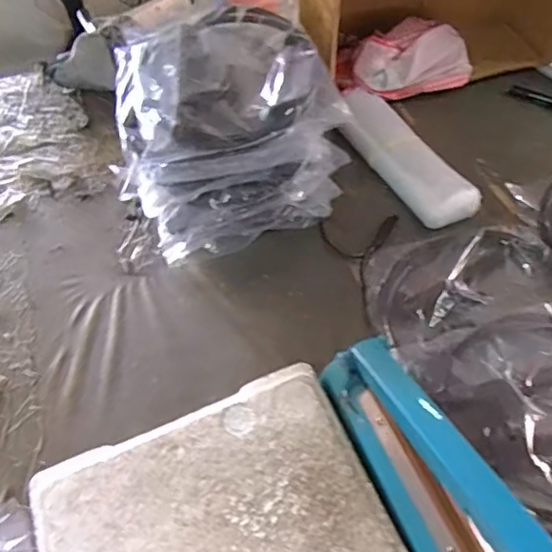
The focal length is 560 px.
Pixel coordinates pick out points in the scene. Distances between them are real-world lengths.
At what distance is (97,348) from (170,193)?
0.202 meters

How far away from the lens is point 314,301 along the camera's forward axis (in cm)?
70.5

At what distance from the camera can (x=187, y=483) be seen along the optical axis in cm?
52.2

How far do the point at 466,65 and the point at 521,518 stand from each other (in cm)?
73.4

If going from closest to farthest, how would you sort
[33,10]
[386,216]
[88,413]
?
[88,413] < [386,216] < [33,10]

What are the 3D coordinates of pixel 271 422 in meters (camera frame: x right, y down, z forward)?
(-0.004, 0.141, 0.550)

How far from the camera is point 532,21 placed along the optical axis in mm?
907

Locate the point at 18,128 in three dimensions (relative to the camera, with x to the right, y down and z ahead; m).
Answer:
(-0.407, -0.234, 0.895)

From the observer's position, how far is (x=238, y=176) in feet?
2.168

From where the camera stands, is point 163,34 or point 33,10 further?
point 33,10

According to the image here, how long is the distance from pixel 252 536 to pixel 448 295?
13.98 inches

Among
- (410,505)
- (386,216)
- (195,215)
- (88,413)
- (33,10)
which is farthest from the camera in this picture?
(33,10)

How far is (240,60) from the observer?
70.8 cm

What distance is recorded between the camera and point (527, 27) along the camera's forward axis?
91.9cm

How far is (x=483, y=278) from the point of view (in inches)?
27.31

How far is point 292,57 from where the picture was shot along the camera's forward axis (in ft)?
2.316

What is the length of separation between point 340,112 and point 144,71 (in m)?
0.253

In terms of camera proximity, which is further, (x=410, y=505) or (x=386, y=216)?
(x=386, y=216)

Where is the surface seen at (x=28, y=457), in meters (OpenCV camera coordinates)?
(-0.259, 0.189, 0.605)

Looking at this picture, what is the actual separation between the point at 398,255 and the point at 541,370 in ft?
0.718

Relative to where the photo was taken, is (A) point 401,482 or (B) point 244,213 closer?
(A) point 401,482

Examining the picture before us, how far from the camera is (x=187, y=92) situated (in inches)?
25.67

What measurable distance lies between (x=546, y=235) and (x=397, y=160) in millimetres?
223
